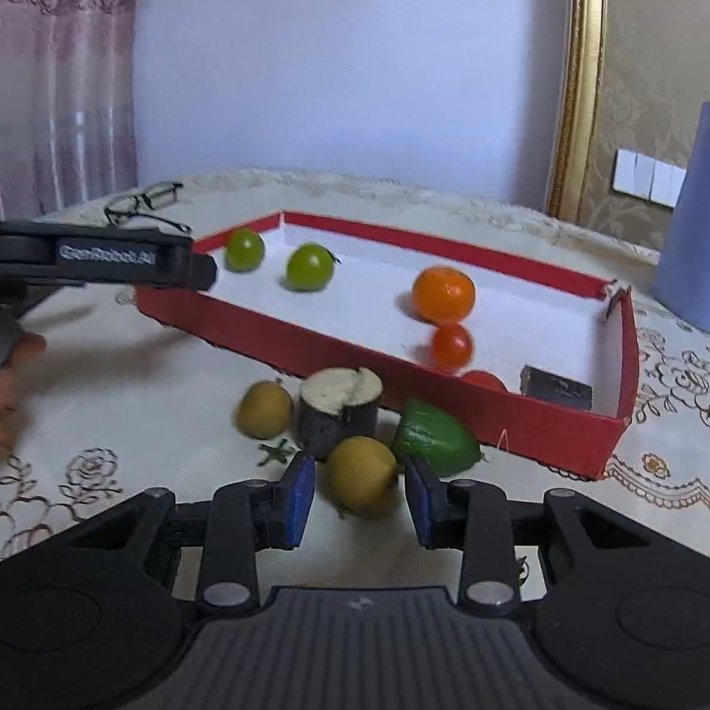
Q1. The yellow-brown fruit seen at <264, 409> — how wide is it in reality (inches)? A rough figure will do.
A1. ~1 inch

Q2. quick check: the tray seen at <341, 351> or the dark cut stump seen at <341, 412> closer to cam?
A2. the dark cut stump

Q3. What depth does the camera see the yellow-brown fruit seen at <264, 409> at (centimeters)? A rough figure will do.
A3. ~19 centimeters

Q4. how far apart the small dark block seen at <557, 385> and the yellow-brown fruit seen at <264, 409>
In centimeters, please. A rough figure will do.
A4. ~13 centimeters

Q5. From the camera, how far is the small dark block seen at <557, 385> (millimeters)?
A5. ~189 millimeters

